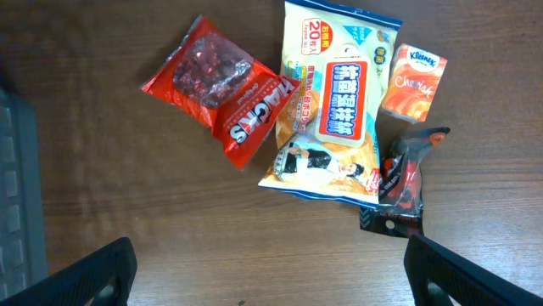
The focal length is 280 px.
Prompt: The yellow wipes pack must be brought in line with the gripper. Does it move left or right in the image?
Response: left

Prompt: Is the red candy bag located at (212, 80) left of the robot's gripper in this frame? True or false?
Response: true

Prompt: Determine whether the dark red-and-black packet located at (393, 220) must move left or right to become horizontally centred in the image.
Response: left

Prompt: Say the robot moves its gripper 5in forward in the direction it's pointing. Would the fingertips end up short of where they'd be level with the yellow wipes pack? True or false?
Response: true

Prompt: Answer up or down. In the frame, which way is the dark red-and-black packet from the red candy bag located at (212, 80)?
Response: down

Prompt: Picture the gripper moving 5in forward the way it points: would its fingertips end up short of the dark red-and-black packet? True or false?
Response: true

